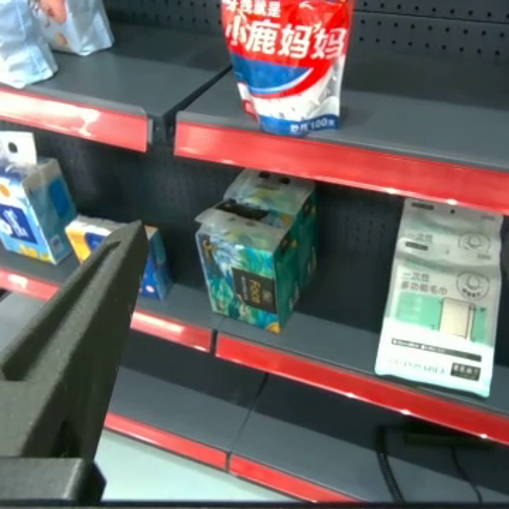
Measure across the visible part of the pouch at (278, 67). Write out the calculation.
Actual size ≈ 12.0 cm
Opposite edges: (232, 67), (344, 67)
Apparent size = 344 - 232 = 112 px
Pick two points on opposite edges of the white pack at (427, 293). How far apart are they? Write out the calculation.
Actual size ≈ 16.6 cm
Opposite edges: (389, 287), (497, 306)
Apparent size = sqrt((497 - 389)^2 + (306 - 287)^2) = 110 px
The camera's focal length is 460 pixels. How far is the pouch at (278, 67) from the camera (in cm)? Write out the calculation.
Depth = focal length * actual size / apparent size = 460 * 12.0 / 112 = 49.3 cm
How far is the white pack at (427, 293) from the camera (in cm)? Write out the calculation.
Depth = focal length * actual size / apparent size = 460 * 16.6 / 110 = 69.4 cm
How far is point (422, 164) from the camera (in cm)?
46.0
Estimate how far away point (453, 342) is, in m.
0.69
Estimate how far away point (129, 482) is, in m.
0.99
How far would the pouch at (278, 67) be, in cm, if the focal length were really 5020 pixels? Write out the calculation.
Depth = focal length * actual size / apparent size = 5020 * 12.0 / 112 = 537.9 cm
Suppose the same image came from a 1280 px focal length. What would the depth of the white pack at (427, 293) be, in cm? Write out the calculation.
Depth = focal length * actual size / apparent size = 1280 * 16.6 / 110 = 193.2 cm
